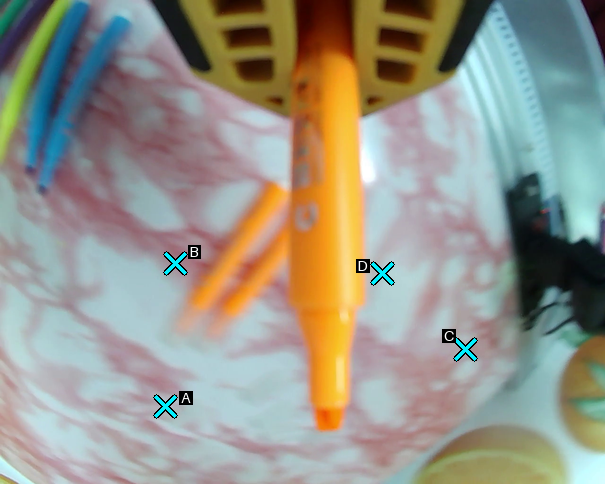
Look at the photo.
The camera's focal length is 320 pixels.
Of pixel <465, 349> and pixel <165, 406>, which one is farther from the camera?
Pixel <465, 349>

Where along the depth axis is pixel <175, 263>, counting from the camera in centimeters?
About 18.4 centimeters

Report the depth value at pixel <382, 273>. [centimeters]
About 24.7 centimeters

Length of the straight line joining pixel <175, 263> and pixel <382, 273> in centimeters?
About 15.3 centimeters

